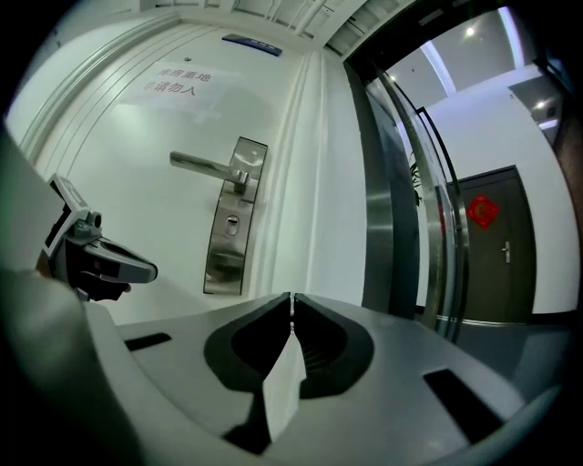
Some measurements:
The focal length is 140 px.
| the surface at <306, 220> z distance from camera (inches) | 10 |
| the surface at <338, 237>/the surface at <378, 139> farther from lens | surface at <378, 139> |
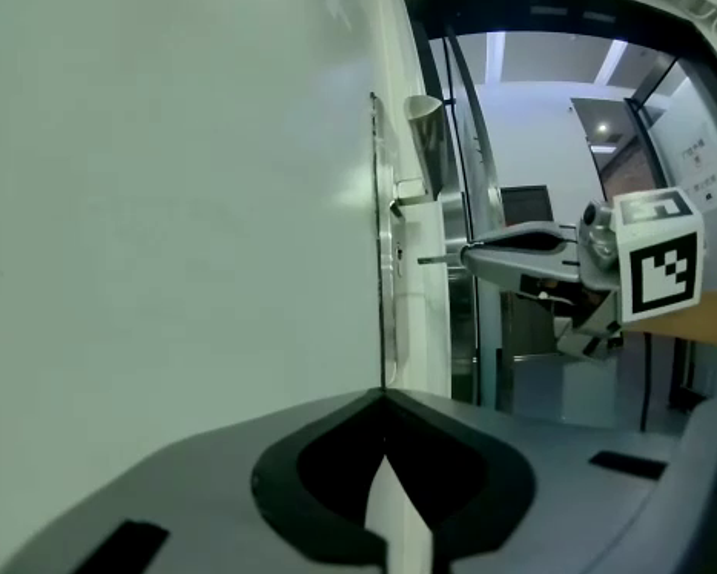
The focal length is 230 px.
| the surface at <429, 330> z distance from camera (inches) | 11 |
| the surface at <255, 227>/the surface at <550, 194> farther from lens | surface at <550, 194> |
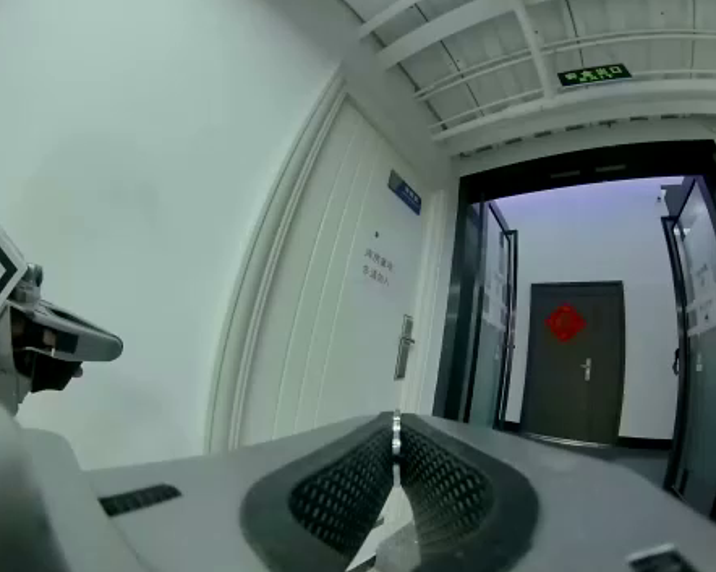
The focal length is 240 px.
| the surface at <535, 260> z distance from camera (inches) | 139 |
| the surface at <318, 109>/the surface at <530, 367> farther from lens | surface at <530, 367> |
